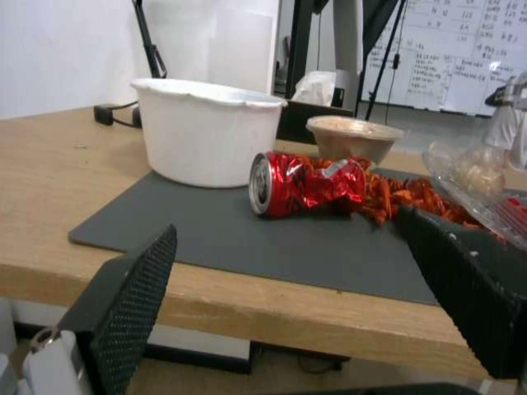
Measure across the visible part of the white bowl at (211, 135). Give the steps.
Actual span ≈ 17.5 cm
Edge pixels: (142, 125), (273, 145)
Span in the image = √((273 - 142)² + (145 - 125)²) = 133 px
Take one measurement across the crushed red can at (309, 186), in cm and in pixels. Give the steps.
Actual span ≈ 13.3 cm
Edge pixels: (249, 182), (365, 191)
Span in the image = √((365 - 249)² + (191 - 182)²) = 116 px
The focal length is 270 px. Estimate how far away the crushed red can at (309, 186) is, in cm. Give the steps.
Distance = focal length · actual span / span in the image = 270 · 13.3 / 116 = 31.0 cm
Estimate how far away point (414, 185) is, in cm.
38.4
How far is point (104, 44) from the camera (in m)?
0.75
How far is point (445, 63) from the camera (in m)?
2.30
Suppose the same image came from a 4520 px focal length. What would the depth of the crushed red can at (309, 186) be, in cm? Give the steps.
Distance = focal length · actual span / span in the image = 4520 · 13.3 / 116 = 518.2 cm
